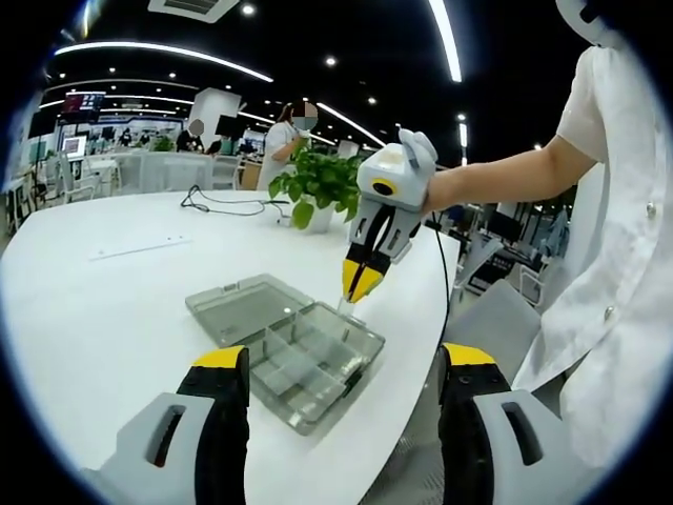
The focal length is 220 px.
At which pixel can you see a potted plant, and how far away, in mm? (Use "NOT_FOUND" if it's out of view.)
column 321, row 184, 685 millimeters
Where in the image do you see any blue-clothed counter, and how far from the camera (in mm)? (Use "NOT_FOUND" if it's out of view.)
NOT_FOUND
